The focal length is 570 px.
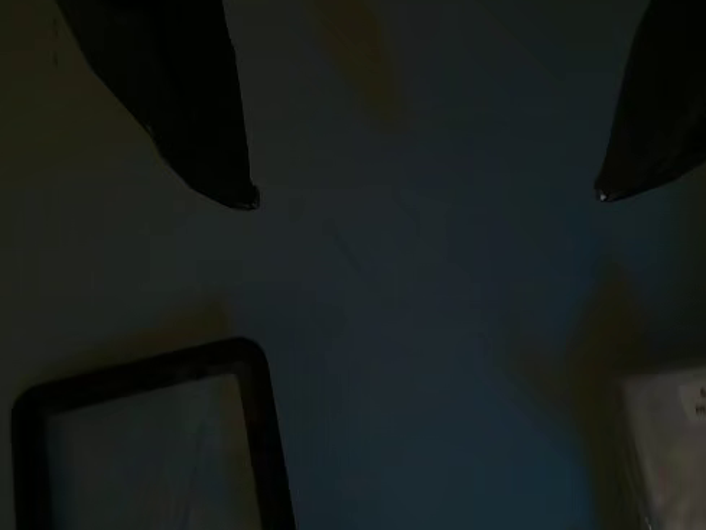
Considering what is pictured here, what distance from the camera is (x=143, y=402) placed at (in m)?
0.156

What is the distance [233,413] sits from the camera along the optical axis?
159 mm

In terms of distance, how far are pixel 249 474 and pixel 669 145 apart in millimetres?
128

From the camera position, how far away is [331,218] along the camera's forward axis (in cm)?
18.1

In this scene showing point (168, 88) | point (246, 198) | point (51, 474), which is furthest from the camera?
point (51, 474)

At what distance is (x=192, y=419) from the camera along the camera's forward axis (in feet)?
0.515

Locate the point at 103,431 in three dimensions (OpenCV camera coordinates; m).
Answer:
(-0.065, 0.044, 0.152)

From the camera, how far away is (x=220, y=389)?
0.161 meters

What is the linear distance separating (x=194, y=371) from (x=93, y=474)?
3.5cm

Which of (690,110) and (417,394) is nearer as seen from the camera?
(690,110)

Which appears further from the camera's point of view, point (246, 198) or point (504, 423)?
point (504, 423)

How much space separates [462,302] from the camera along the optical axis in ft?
0.601

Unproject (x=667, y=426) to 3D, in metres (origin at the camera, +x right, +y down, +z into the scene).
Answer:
(0.100, 0.052, 0.176)

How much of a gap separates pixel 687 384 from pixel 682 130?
0.131 meters

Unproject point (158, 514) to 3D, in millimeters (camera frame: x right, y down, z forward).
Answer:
(-50, 64, 149)

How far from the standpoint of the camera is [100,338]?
16.0 centimetres

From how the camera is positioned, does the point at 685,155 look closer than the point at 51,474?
Yes

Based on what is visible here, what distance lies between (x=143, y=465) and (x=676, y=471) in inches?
6.19

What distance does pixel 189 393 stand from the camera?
0.521ft

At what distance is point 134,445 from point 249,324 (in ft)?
0.142

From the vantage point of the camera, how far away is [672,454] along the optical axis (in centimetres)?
17.3

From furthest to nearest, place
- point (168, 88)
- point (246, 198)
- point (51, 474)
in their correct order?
point (51, 474)
point (246, 198)
point (168, 88)

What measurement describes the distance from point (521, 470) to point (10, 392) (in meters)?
0.144
